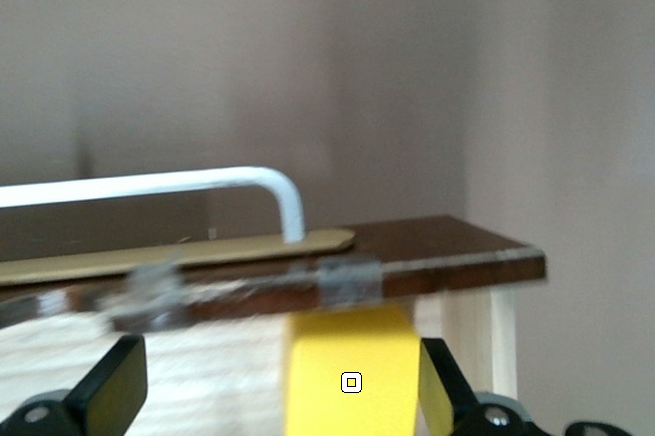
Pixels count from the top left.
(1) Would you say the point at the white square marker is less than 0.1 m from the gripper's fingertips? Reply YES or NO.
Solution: YES
